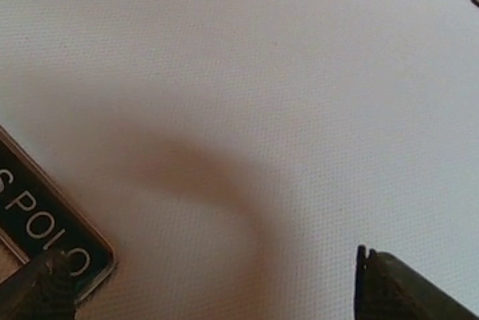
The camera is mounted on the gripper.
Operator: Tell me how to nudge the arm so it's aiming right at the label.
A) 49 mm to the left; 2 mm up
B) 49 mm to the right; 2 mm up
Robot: A
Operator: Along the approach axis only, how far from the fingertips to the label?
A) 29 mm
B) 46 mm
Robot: A
